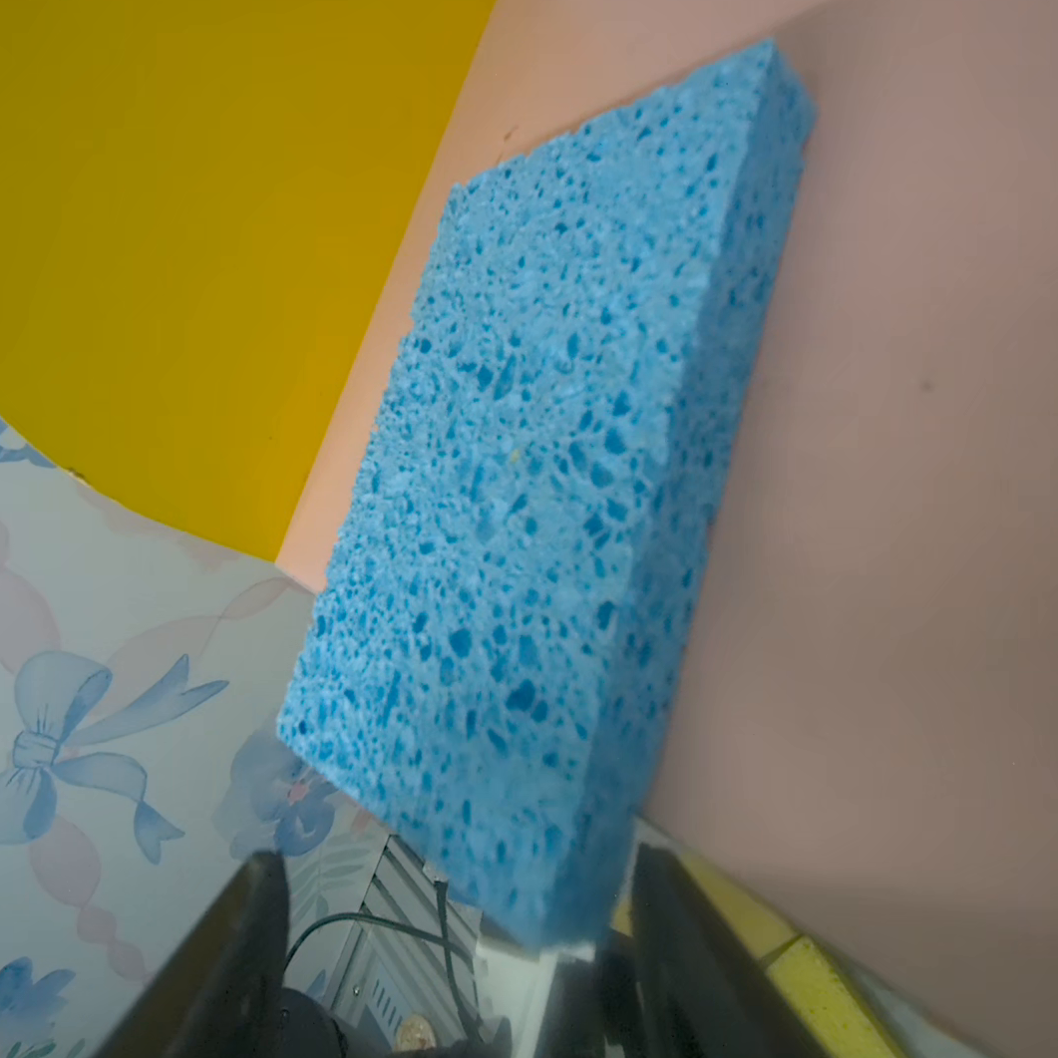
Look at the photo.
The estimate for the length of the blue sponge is 118 mm.
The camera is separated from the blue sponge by 99 mm.
